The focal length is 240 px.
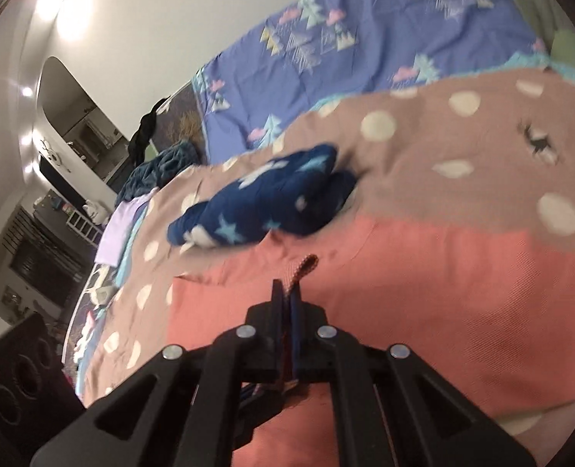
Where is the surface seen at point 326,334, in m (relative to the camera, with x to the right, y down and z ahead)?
(0.014, 0.037, 0.080)

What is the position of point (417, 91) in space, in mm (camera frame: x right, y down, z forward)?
(290, -310, 395)

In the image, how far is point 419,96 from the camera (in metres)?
0.38

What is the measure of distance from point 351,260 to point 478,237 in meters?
0.14

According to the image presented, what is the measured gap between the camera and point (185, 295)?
1.105ft

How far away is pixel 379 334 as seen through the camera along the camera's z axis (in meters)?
0.18

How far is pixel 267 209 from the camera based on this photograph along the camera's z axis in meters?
0.31

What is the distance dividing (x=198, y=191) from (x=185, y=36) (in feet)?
3.00

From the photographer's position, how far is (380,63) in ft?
1.91

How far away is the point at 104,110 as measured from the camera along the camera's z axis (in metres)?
1.31

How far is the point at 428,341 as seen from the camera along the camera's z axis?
0.15 m

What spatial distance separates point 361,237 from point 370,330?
10.5 cm

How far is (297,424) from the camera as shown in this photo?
6.41 inches

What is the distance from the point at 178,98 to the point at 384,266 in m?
1.24

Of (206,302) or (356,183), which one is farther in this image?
(356,183)

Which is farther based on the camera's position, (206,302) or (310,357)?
(206,302)

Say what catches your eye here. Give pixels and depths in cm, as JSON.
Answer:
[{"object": "teal throw", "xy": [160, 170], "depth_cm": 101.9}, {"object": "bed", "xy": [455, 135], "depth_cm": 31.5}]

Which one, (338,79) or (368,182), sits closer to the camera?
(368,182)
